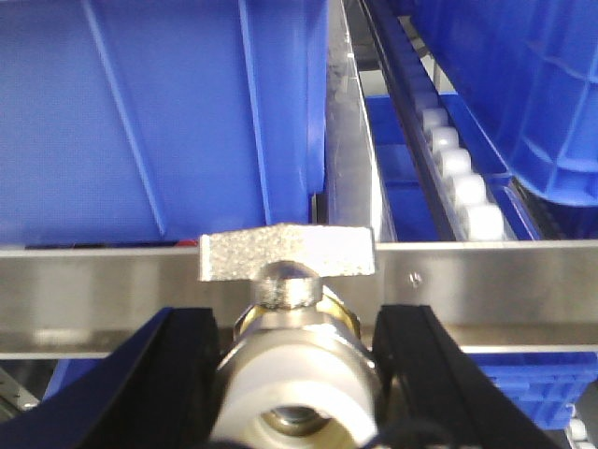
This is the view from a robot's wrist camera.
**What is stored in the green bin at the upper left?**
That bin is blue, not green.

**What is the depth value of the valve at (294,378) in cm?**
8.9cm

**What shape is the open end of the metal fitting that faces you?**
Round, like a ring

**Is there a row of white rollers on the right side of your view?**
Yes, a row of white rollers runs along a dark rail on the right.

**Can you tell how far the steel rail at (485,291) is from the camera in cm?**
26.5cm

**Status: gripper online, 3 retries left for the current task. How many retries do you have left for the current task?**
I have 3 retries left for the current task.

